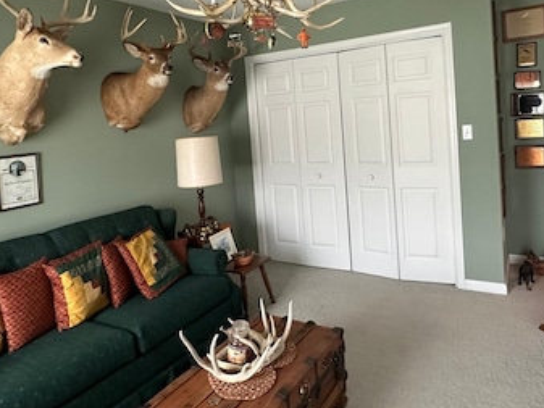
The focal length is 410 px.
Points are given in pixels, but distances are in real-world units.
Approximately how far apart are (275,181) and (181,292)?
1.90 m

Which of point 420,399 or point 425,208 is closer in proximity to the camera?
point 420,399

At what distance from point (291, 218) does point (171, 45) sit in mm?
2158

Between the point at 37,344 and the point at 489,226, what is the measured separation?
10.2 ft

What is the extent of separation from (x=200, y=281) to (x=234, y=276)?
4.45 ft

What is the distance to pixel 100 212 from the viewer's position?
10.3ft

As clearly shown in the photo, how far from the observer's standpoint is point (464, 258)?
342 cm

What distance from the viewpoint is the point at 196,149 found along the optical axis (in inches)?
120

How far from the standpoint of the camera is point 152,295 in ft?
8.60

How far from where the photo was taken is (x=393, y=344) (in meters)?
2.76

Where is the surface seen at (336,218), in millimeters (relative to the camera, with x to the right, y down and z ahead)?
(634, 101, 4029)

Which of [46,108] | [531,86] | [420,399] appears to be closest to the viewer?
[420,399]

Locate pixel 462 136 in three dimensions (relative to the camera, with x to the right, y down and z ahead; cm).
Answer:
(154, -57, 321)

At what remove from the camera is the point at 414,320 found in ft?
9.98

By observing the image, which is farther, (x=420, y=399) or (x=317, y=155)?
(x=317, y=155)

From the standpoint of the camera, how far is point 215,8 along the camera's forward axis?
1609 mm

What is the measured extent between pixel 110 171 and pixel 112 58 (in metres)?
0.88

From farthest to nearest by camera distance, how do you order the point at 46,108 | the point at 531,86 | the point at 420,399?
the point at 531,86
the point at 46,108
the point at 420,399

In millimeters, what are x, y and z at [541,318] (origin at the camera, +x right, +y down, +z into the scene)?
(1827, 739, 2887)

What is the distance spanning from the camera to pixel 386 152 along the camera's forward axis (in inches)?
141

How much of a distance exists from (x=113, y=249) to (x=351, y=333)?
5.41 feet

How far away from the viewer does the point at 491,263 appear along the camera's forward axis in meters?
3.32
